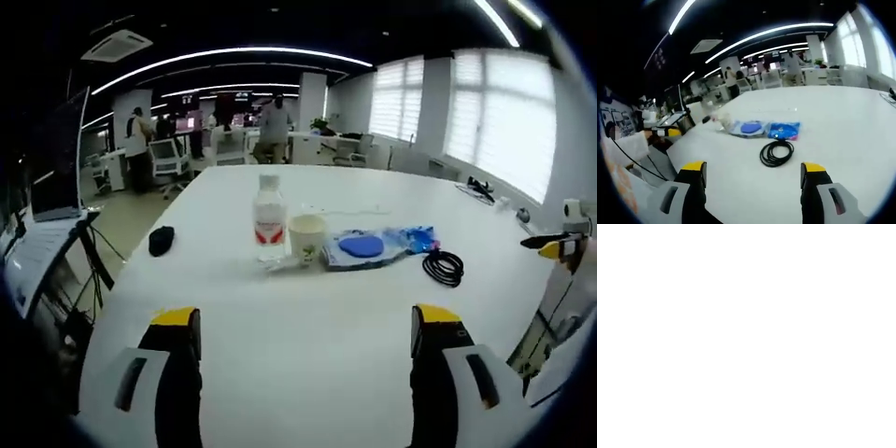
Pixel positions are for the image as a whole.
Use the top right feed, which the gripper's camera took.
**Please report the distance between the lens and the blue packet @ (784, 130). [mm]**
396 mm

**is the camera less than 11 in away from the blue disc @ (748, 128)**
No

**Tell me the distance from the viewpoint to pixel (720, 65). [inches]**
184.5 in

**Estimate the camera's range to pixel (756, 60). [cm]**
337.1 cm

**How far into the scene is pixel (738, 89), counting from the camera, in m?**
3.626 m

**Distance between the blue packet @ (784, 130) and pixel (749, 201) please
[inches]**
11.9 in

